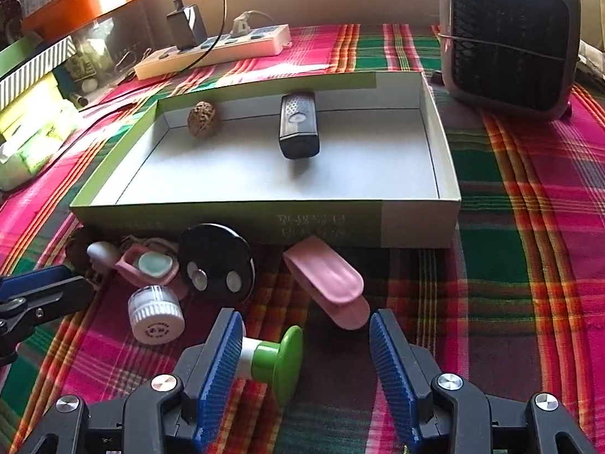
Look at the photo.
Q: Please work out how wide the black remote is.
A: 2.6 cm
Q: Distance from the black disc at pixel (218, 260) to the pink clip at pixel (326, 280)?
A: 5.5 cm
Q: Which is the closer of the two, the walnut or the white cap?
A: The white cap
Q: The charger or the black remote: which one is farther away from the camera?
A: The charger
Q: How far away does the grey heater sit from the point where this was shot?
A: 18.6 cm
